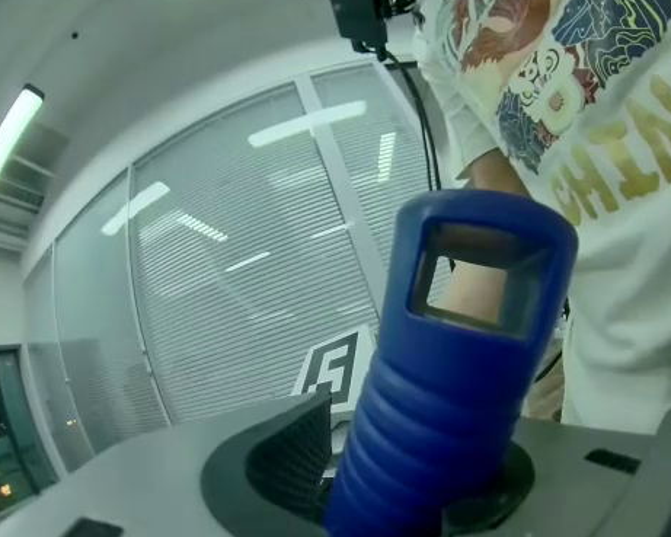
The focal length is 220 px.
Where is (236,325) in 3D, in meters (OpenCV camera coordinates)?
(-0.481, 0.268, 1.013)

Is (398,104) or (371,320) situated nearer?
(371,320)

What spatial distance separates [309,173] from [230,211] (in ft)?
1.492

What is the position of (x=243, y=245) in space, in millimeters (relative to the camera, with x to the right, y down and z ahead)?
(-456, -118, 1073)

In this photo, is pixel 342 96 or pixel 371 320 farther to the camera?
pixel 342 96

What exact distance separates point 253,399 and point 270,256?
0.697m

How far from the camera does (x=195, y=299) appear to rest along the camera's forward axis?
106.6 cm

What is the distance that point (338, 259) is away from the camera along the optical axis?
100.6 centimetres

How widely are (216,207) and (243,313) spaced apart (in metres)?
0.598

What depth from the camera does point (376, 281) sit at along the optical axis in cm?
97.2

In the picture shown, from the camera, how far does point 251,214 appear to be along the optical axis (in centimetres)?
109.8

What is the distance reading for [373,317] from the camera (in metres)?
0.947

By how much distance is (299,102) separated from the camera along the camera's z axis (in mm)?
1201

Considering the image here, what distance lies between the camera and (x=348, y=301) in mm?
970

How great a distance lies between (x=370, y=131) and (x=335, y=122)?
20.6cm

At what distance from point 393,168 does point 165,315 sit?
1.467m

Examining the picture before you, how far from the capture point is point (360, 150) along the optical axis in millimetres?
1092

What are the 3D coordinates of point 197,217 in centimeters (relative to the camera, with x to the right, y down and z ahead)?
(-77.3, -28.8, 114.2)

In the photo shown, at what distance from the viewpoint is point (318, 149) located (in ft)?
3.675

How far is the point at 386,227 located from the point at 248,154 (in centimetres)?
88.4
